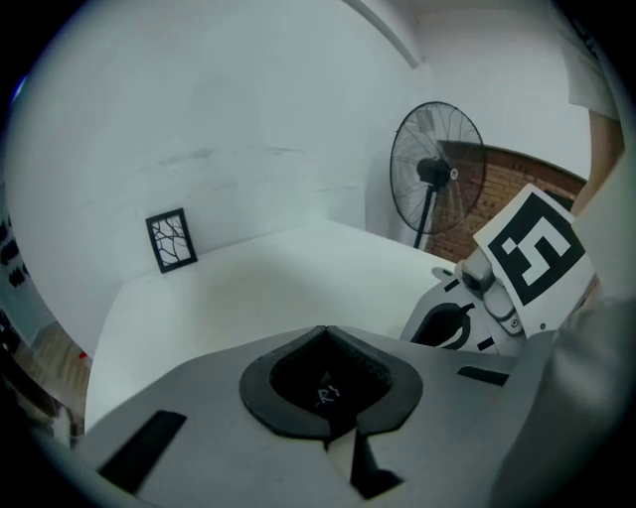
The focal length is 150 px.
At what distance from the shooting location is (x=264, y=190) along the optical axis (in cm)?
45.5

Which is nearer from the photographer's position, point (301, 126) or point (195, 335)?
point (195, 335)

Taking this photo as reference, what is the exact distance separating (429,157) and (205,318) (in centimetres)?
116.5

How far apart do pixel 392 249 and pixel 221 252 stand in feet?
1.666

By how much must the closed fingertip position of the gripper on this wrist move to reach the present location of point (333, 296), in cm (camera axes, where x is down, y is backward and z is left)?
(2.5, -15.4, -1.6)

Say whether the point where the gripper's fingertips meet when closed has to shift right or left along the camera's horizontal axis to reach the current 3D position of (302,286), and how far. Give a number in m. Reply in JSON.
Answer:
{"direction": "left", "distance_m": 0.042}

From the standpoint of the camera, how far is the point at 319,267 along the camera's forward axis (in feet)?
1.124

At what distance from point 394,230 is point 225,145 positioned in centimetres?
124.3

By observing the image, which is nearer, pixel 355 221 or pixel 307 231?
pixel 307 231

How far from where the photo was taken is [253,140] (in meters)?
0.373

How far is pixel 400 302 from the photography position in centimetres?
24.4

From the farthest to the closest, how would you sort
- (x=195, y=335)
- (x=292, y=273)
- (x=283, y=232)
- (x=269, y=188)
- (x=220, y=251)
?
(x=283, y=232) > (x=269, y=188) > (x=220, y=251) > (x=292, y=273) > (x=195, y=335)

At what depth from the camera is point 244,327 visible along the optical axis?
197 millimetres

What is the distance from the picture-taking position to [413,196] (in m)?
0.809

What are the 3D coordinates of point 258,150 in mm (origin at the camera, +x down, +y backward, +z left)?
(-321, -395, 192)

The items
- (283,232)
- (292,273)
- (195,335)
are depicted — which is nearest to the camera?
(195,335)

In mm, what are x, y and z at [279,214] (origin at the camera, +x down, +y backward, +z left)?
(-138, -522, 146)

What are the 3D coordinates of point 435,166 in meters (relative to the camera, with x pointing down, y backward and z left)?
(-0.490, -0.650, -0.649)

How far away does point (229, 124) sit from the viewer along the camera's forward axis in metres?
0.310

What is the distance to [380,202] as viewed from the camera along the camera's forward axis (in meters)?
0.915

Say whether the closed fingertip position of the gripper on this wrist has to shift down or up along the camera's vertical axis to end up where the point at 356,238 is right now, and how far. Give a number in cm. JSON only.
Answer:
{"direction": "up", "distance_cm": 10.1}

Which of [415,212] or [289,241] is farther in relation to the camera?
[415,212]

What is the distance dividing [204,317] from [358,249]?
392 millimetres

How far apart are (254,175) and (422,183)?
96.8cm

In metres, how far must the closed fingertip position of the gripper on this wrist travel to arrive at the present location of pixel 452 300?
0.119

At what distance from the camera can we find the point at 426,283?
282 millimetres

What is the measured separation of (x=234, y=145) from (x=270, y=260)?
14.06 inches
